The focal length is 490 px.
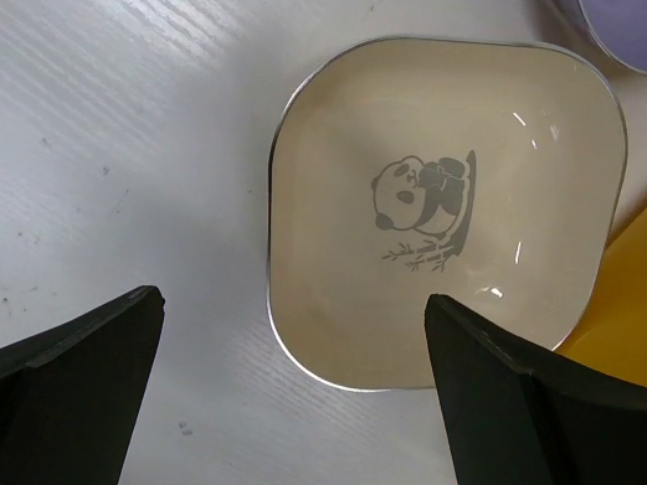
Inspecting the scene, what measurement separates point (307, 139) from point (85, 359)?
5.16 inches

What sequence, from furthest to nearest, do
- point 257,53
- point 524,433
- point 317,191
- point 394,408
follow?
point 394,408
point 317,191
point 257,53
point 524,433

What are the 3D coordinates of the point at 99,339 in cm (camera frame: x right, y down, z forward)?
(-5.0, 2.2, 10.7)

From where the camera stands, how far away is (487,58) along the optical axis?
0.636 feet

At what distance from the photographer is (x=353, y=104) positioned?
20.2 centimetres

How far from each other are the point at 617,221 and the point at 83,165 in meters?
0.24

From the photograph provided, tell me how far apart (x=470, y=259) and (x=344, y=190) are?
0.07m

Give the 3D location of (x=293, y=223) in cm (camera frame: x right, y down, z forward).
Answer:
(-1.3, -0.8, 21.4)

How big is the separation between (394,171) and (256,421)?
14.1 centimetres

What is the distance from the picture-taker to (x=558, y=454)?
70 millimetres

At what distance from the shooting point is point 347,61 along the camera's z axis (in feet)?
0.57

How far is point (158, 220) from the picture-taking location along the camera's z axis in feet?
0.67

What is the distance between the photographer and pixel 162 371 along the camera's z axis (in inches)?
8.92

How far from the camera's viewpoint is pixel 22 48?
0.17 meters

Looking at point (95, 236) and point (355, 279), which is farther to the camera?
point (355, 279)

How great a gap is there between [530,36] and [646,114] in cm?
7.1

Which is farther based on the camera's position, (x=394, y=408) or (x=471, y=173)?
(x=394, y=408)

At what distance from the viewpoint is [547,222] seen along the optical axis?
233 millimetres

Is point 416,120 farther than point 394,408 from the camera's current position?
No

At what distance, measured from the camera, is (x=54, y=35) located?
175mm

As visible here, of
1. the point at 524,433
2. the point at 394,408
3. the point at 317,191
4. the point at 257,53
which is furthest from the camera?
the point at 394,408

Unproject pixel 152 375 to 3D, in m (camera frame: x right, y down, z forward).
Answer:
(-0.081, 0.063, 0.226)

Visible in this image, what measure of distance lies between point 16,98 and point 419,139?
16.0cm
